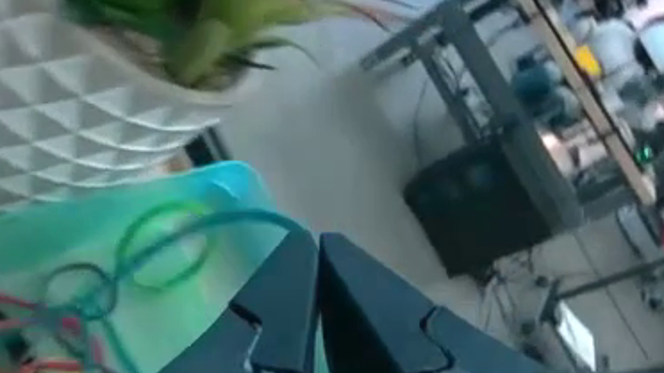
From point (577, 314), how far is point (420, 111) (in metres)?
1.408

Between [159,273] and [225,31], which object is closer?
[225,31]

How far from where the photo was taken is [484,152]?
254.3cm

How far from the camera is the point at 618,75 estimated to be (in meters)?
3.006

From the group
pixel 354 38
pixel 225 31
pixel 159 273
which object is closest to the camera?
pixel 225 31

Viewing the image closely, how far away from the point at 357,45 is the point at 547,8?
92.9 centimetres

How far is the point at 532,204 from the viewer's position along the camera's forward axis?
2.495 metres

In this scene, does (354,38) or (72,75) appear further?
(354,38)

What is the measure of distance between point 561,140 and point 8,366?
299.2cm

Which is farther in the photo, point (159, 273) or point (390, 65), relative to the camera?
point (390, 65)

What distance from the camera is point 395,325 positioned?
0.235ft

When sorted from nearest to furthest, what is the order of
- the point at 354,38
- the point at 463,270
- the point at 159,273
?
the point at 159,273 < the point at 463,270 < the point at 354,38

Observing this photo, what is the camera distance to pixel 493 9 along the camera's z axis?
3064 millimetres

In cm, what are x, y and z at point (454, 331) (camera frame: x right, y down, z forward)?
(1.4, 1.7, 7.0)

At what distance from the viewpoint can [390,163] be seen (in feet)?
8.901

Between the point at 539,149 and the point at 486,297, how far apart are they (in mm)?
748

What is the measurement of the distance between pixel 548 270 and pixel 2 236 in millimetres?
3452

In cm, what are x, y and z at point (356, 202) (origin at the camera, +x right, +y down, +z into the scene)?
(8.9, 6.1, 231.7)

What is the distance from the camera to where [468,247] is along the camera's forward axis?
262.8 cm

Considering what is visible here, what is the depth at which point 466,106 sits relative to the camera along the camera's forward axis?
127.91 inches

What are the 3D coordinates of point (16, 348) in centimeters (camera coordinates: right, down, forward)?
(-12.7, 6.6, 22.6)

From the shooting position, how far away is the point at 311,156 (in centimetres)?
221.5

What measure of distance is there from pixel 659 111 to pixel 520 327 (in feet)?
4.197
